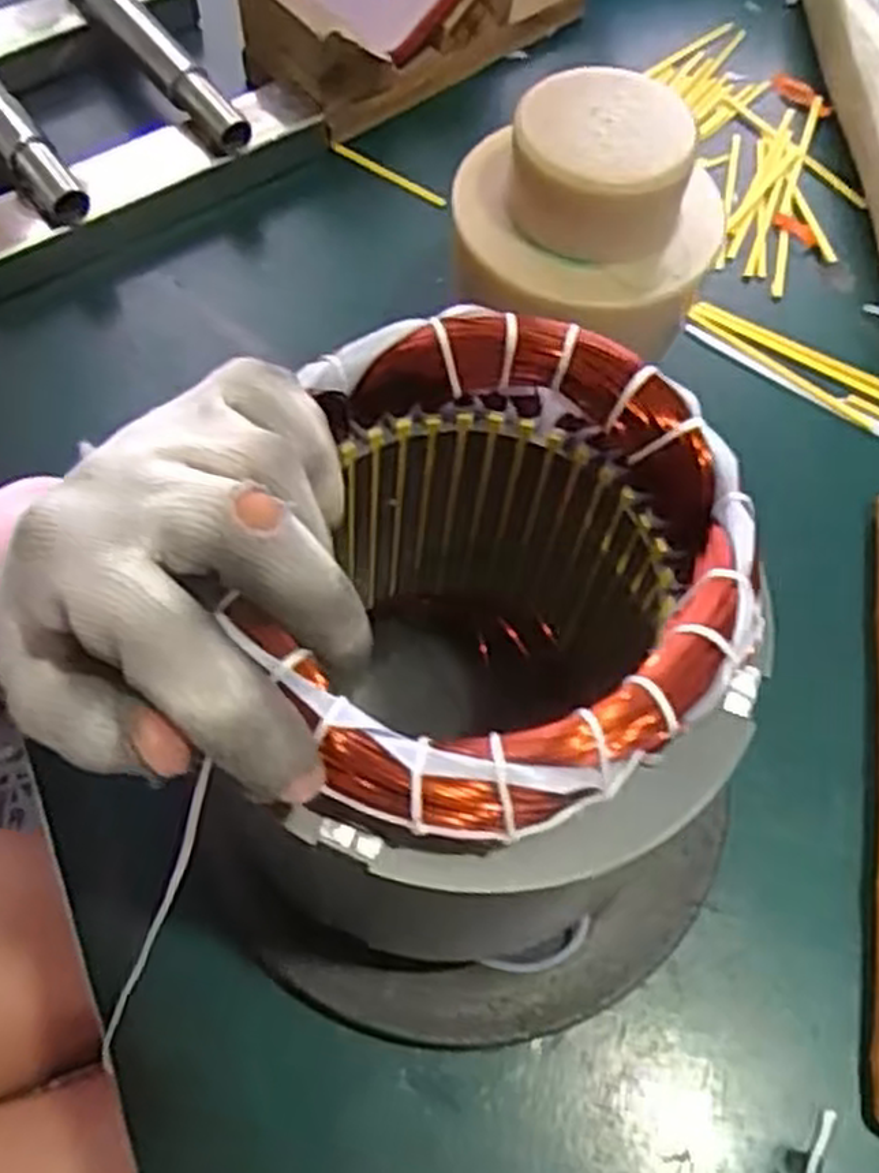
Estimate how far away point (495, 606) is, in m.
0.227
